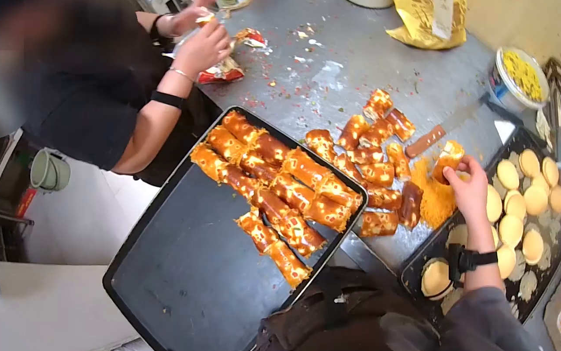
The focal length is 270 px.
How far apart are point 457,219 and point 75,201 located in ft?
7.328

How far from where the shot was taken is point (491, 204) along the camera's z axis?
0.512 meters

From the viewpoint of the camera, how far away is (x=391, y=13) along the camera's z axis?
700mm

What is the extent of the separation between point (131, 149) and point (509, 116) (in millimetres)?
971

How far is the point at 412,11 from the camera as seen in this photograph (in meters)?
0.555

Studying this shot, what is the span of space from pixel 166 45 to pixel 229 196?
16.98 inches

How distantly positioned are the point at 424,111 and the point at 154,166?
2.354 ft

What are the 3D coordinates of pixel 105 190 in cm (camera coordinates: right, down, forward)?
(-123.5, 9.0, 161.2)

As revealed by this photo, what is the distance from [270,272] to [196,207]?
22.6cm

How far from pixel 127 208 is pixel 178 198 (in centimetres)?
136.6

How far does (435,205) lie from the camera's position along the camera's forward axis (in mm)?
515

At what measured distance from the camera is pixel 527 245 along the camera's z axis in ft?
1.449

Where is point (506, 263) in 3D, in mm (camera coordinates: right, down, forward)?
(549, 209, 455)

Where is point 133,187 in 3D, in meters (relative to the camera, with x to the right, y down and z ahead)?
(-1.033, 0.073, 1.683)

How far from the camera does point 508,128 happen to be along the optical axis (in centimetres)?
55.2

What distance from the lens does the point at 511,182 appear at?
0.501 m

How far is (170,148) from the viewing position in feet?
2.170

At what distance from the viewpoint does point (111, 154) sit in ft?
1.420
